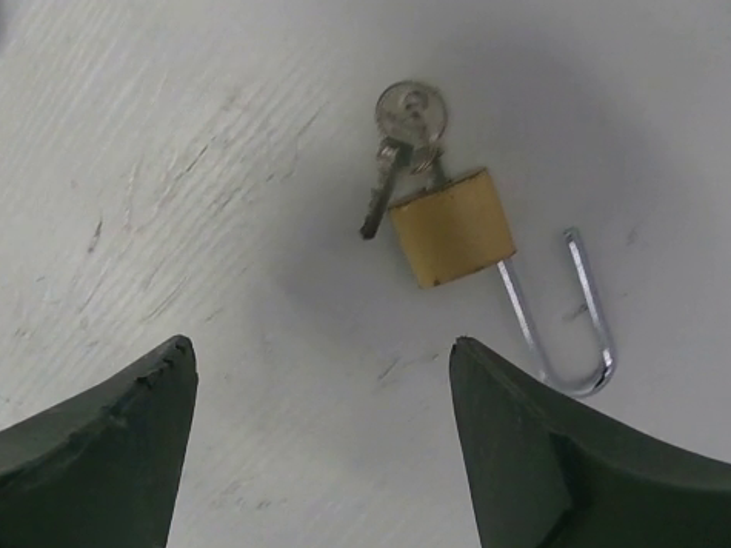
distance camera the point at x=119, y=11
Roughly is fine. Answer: Approximately 17 cm.
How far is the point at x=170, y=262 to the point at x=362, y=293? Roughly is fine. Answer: Approximately 6 cm.
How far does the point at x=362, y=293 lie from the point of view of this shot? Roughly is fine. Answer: Approximately 19 cm.
